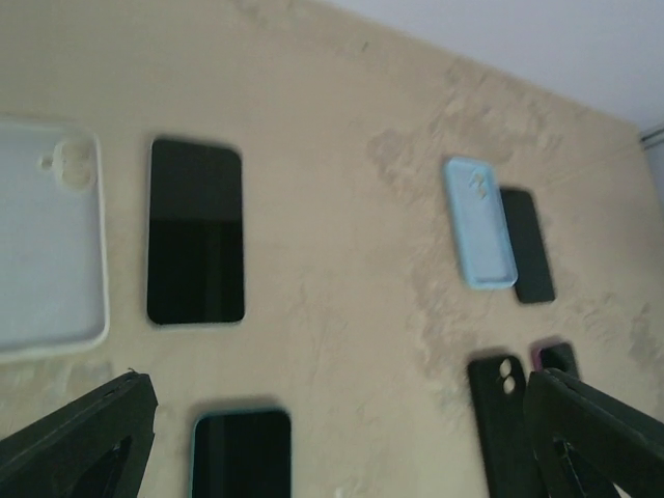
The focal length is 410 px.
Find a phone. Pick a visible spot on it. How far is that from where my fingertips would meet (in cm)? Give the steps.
Where the fingertips would meet: at (338, 393), depth ~ 9.5 cm
Phone: at (194, 239), depth ~ 30.2 cm
Forward = object depth - fingertip depth = 30.2 - 9.5 = 20.7 cm
Right of the fingertips ~ -10.5 cm
Down from the fingertips ~ -4.2 cm
Distance = sqrt(forward**2 + right**2 + down**2) = sqrt(20.7**2 + (-10.5)**2 + (-4.2)**2) = 23.6 cm
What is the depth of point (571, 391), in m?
0.078
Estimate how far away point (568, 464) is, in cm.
8.0
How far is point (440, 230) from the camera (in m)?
0.441
